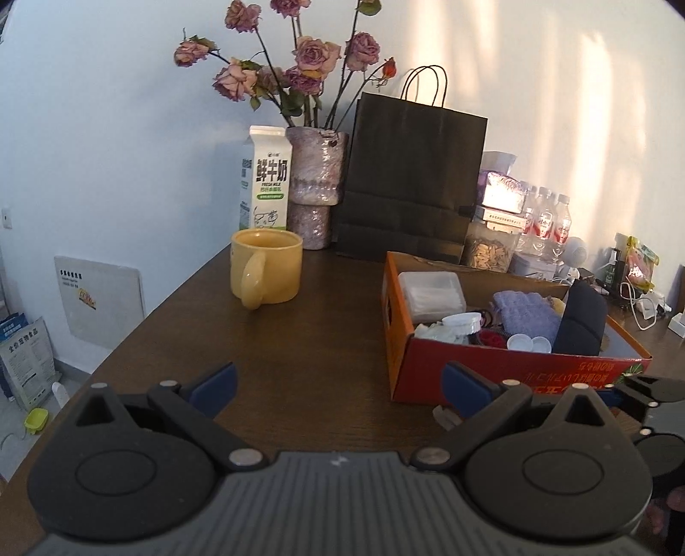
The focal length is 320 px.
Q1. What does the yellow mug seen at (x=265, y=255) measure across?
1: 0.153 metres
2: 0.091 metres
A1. 2

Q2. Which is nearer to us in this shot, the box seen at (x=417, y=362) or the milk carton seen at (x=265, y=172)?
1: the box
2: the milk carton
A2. 1

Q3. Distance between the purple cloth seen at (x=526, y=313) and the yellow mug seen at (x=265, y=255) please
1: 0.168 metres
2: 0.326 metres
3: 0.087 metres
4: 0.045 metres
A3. 2

